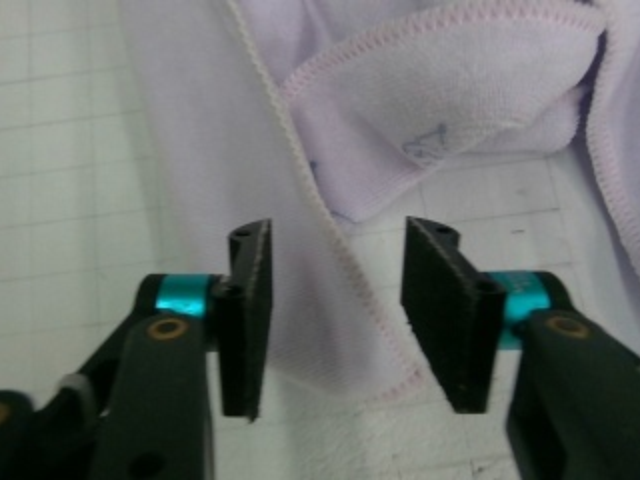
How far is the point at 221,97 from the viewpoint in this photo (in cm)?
15.0

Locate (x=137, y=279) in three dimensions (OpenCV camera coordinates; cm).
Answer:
(-6.5, 1.4, 14.9)

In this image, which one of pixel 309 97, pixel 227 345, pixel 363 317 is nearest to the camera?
pixel 227 345

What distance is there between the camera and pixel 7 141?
157 millimetres

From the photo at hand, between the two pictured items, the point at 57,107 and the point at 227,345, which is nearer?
the point at 227,345

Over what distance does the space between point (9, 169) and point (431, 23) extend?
156 millimetres

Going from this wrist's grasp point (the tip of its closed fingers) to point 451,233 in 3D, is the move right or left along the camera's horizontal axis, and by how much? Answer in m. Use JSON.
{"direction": "right", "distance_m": 0.027}

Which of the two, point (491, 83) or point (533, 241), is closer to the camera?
point (491, 83)

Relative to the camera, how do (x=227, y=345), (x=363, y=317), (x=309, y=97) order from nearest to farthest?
1. (x=227, y=345)
2. (x=363, y=317)
3. (x=309, y=97)

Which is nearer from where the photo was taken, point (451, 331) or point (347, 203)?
point (451, 331)

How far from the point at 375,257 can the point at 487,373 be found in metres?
0.079

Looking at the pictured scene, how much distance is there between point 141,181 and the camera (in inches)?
6.15

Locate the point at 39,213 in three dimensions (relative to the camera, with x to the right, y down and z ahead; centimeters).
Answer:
(-10.3, -1.0, 15.2)

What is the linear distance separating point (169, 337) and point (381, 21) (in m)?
0.143

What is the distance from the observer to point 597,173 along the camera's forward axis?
0.164m

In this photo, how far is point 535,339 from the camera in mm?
69

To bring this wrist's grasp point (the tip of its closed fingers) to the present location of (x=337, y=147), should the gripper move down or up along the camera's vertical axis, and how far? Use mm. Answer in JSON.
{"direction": "up", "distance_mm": 39}

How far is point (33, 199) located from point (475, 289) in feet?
0.508

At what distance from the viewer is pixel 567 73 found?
14.4cm

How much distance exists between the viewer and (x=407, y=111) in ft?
0.475

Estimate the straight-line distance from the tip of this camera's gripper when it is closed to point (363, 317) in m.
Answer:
0.023

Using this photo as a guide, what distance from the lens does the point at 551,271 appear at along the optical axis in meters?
0.157

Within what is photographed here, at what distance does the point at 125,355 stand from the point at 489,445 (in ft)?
0.418

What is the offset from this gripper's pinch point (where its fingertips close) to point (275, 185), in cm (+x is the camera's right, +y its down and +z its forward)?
(-1.6, -2.4, 2.4)

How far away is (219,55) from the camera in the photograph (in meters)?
0.154

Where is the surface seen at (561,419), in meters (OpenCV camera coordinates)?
(0.032, 0.024, 0.059)
